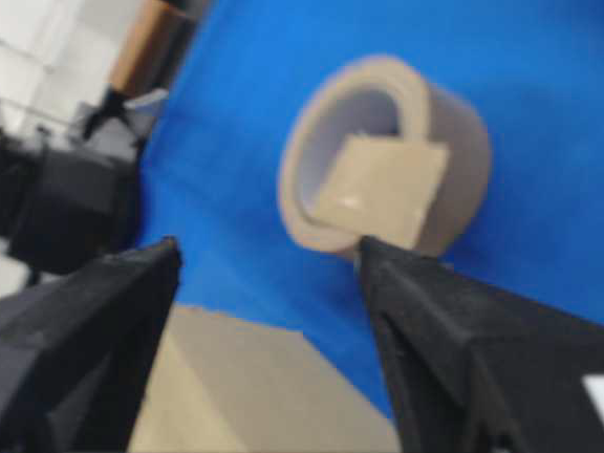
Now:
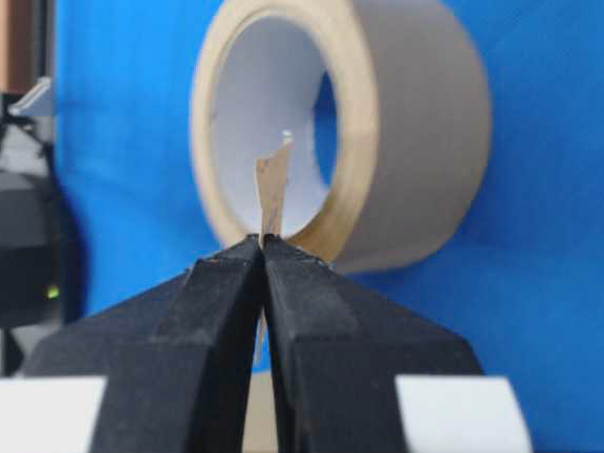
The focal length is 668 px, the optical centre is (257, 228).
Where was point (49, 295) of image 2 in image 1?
[96, 253]
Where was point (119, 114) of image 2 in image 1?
[214, 133]
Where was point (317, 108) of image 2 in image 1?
hidden
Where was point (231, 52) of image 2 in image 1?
[338, 103]
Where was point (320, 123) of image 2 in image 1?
hidden
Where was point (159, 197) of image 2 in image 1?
[226, 200]
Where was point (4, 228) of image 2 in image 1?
[84, 189]
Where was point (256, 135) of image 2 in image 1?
[331, 163]
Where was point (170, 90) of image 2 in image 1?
[265, 126]
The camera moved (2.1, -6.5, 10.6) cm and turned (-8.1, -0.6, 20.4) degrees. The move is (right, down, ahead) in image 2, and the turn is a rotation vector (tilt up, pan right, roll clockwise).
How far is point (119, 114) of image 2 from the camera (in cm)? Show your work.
Match in image 1: (214, 133)
Lens distortion: small
With the camera's turn undone = (214, 133) rotated by (8.1, 0.6, -20.4) degrees = (172, 57)
Parallax in y = 57 - 114 = -57 px
Pixels from centre = 57 - 228 = -171 px
Depth = (focal length * move down - pixels from centre * move ahead) / parallax = (668 * (-6.5) - (-171) * 10.6) / (-57) = (-4342 - (-1812.6)) / (-57) = -2529.4 / (-57) = 44.4 cm
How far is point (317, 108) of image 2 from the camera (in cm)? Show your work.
Match in image 1: hidden, so can't triangulate
Estimated depth ≈ 27.0 cm
